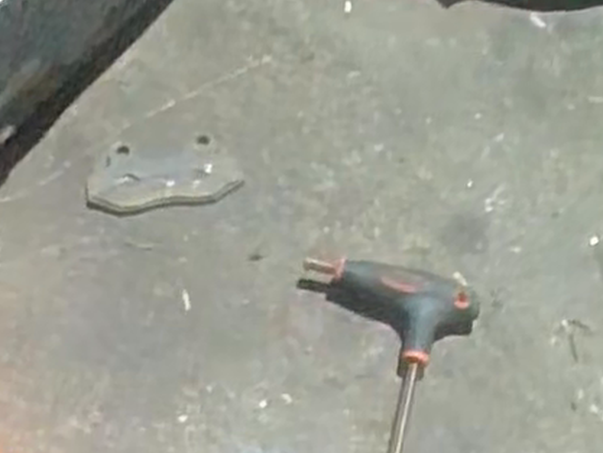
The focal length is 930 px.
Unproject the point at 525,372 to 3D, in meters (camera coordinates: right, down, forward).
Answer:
(0.099, 0.065, 0.410)

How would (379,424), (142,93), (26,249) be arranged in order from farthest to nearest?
(142,93), (26,249), (379,424)

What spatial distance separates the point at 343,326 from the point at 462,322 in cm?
5.3

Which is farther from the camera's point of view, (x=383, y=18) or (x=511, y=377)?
(x=383, y=18)

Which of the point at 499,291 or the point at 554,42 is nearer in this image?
the point at 499,291

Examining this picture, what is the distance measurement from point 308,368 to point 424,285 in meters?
0.062

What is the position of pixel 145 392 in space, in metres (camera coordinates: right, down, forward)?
(-0.067, 0.071, 0.403)

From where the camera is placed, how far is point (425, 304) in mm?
403

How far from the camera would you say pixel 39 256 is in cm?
43.6

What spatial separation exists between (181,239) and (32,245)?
68 millimetres

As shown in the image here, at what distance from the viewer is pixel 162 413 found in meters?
0.398

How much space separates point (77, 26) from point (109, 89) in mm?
48

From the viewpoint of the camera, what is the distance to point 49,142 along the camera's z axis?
0.472 m

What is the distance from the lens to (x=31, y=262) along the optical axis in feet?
1.427

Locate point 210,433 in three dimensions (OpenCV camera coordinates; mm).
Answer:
(-38, 87, 396)

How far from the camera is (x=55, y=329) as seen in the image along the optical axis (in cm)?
42.0

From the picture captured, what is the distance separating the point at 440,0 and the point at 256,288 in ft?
0.632

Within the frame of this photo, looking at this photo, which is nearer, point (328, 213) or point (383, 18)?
point (328, 213)

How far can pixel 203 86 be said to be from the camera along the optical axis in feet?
1.584

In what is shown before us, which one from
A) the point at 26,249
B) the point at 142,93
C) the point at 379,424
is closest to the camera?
the point at 379,424

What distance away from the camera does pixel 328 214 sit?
445mm

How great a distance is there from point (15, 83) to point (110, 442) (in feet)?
0.534

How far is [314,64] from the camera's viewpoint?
0.486m
